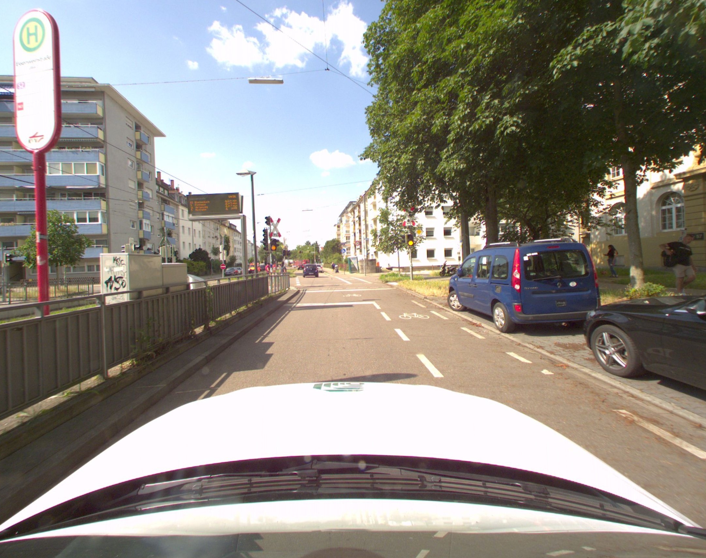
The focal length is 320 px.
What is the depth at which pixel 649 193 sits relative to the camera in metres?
20.8

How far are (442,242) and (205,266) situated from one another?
137 ft

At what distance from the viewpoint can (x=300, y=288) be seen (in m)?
18.5

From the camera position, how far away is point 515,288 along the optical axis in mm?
6414

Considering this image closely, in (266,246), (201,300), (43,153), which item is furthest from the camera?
(266,246)

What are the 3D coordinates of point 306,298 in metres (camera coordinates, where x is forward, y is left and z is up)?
(13.40, 2.01, -0.82)

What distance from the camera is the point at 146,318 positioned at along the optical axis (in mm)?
4220

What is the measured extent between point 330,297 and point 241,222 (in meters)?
5.42

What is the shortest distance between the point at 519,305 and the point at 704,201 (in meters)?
19.6

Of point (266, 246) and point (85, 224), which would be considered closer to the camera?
point (266, 246)

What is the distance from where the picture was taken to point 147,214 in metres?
42.8

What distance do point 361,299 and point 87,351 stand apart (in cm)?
970

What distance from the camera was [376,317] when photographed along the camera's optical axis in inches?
340

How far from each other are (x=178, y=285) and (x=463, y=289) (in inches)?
266

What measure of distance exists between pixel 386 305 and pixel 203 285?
6.19 metres

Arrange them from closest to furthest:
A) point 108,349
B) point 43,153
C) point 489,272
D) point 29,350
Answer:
point 29,350 < point 43,153 < point 108,349 < point 489,272

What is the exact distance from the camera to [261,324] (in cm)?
786

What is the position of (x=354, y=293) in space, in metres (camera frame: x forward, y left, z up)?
(15.33, -0.01, -0.65)

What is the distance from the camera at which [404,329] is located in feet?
23.3

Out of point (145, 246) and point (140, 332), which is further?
point (145, 246)

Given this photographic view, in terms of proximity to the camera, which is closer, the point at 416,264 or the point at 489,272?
the point at 489,272

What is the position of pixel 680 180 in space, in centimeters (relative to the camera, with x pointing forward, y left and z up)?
(1913, -1882, 564)

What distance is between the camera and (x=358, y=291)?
15.7 metres
